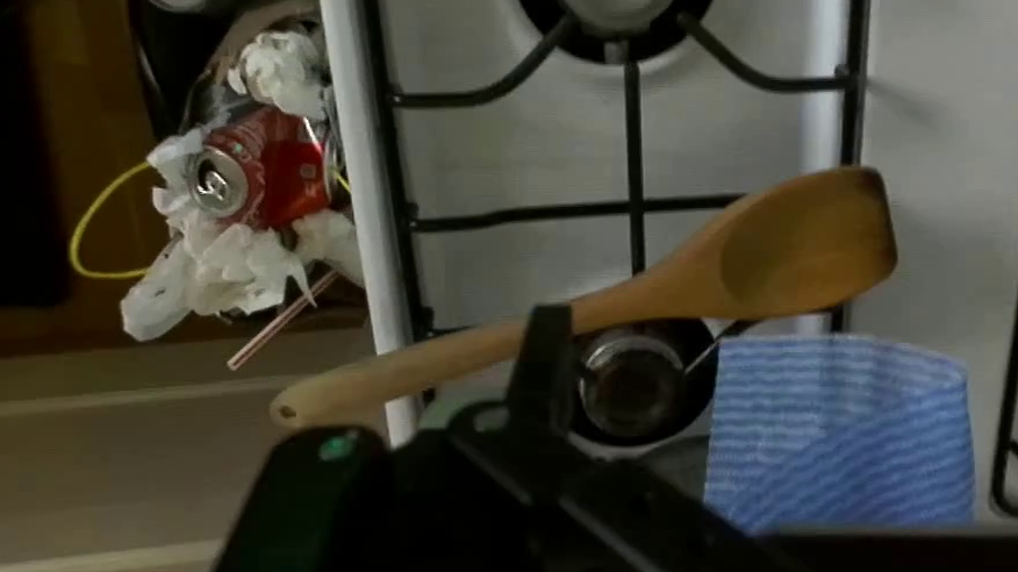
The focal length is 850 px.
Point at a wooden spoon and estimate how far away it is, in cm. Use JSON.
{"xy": [794, 250], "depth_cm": 41.5}
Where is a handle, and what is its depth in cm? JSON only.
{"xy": [380, 378], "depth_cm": 39.6}
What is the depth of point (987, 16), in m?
0.414
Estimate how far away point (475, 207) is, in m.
0.443
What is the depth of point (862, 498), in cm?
35.3
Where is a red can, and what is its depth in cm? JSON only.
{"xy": [262, 174], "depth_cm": 64.8}
